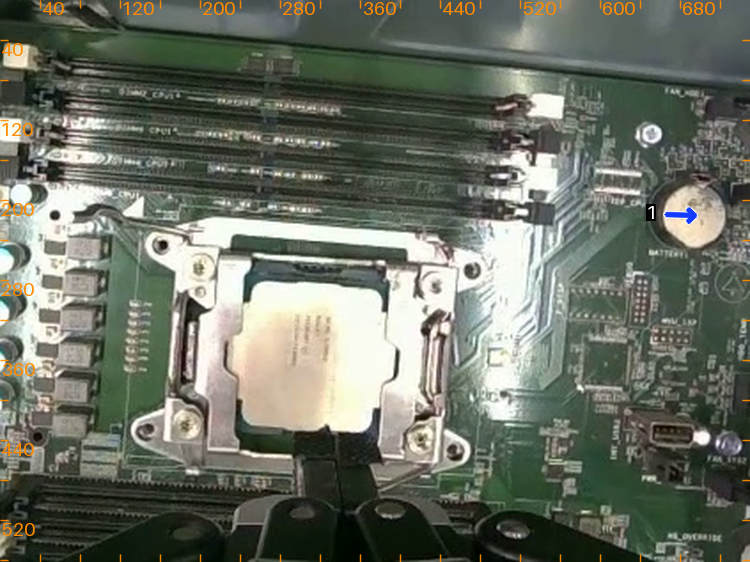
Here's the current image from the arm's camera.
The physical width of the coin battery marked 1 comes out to 0.024 m.
